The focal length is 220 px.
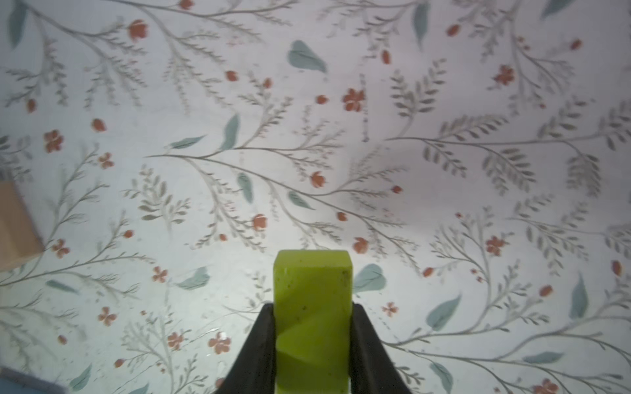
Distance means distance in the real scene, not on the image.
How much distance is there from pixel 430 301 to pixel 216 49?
9.37 inches

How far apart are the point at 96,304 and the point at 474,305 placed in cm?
29.2

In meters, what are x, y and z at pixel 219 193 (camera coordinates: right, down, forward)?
(-0.072, 0.001, 0.168)

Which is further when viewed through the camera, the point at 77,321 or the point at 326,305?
the point at 77,321

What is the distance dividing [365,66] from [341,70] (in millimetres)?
17

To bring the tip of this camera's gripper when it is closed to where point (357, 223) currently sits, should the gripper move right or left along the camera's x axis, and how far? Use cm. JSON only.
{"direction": "right", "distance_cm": 3.4}

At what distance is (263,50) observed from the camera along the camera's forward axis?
164mm

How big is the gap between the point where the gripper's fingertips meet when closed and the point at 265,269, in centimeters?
8.2

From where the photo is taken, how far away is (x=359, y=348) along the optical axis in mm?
73

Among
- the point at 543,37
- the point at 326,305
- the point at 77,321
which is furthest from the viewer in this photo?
the point at 77,321

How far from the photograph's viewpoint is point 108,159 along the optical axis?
0.563 feet

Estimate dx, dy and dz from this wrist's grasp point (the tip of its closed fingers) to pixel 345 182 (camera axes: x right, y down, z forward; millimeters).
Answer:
(25, -57, 70)

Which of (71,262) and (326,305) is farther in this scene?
(71,262)

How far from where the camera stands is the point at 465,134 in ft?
0.523

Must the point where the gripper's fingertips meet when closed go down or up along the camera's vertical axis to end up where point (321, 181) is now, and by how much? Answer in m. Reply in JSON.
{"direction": "up", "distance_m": 0.058}

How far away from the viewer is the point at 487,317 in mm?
162

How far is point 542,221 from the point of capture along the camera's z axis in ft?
0.520

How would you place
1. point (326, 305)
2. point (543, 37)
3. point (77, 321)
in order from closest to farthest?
1. point (326, 305)
2. point (543, 37)
3. point (77, 321)

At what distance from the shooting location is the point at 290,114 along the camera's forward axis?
16.5 centimetres

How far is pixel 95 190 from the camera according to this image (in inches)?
6.80

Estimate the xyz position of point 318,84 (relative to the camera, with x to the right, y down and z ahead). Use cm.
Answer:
(0.3, -7.4, 16.3)

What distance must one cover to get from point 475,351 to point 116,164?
11.93 inches

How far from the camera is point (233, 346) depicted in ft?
0.560

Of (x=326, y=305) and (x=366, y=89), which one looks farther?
(x=366, y=89)

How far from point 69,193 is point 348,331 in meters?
0.230

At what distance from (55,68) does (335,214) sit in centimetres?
24.3

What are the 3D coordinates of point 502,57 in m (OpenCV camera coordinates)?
(0.135, -0.090, 0.157)
